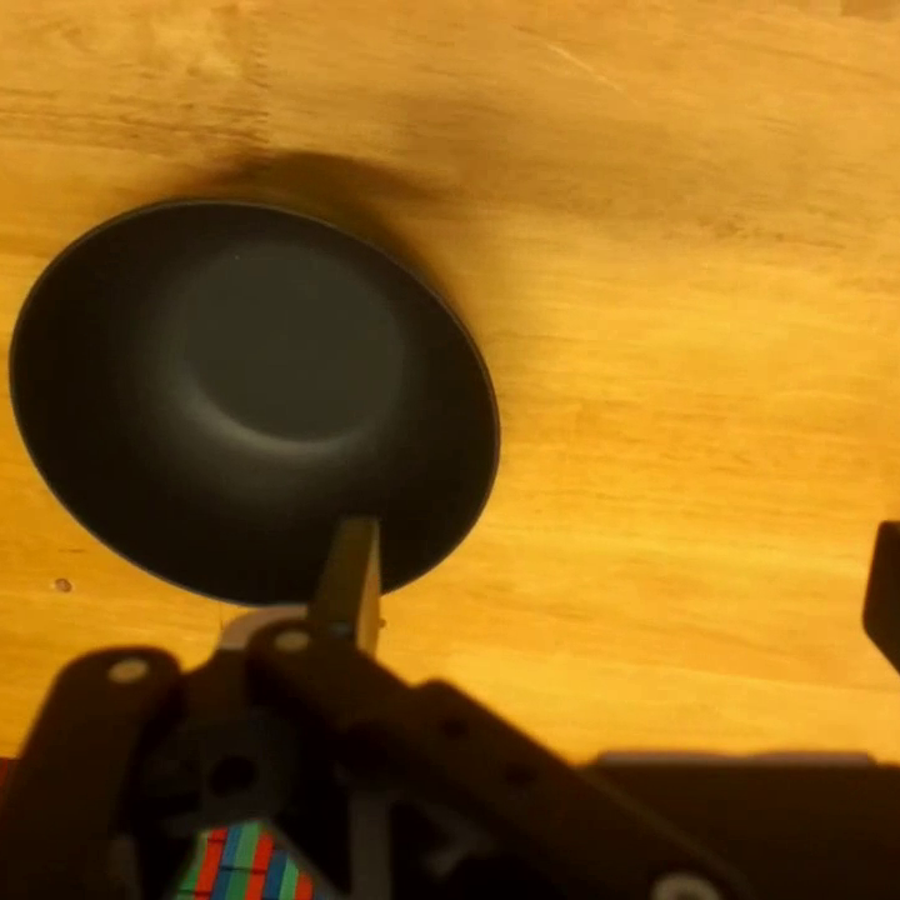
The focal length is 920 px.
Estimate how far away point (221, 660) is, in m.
0.12
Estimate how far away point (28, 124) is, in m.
0.33
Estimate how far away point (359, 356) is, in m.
0.38
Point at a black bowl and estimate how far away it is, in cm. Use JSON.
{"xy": [250, 383], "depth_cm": 38.9}
